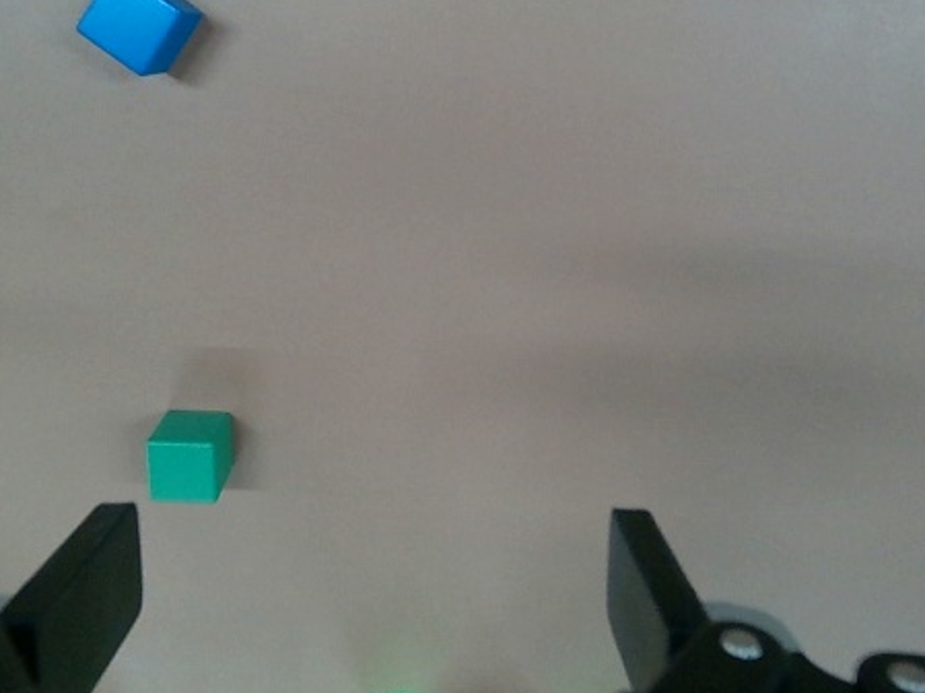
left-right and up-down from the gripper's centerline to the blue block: 16.9 cm left and 15.4 cm up
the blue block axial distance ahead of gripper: 34.8 cm
